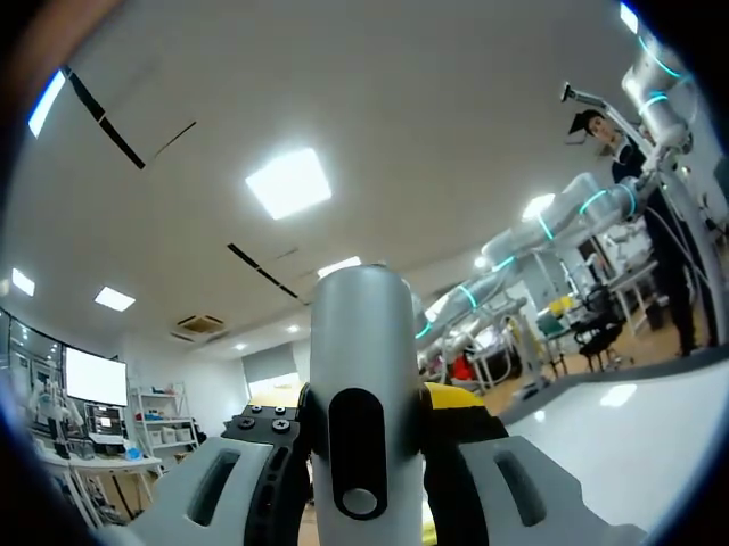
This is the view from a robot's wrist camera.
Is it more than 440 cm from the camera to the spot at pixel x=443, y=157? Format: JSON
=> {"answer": false}
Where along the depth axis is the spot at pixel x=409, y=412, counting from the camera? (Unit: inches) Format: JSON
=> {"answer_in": 3.2}
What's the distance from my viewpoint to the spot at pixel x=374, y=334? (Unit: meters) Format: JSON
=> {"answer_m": 0.088}
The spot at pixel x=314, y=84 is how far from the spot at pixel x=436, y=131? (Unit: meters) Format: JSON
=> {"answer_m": 1.154}
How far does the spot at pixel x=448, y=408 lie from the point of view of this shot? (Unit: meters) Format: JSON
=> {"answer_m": 0.077}
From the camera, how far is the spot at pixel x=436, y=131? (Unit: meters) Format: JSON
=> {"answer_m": 1.801}
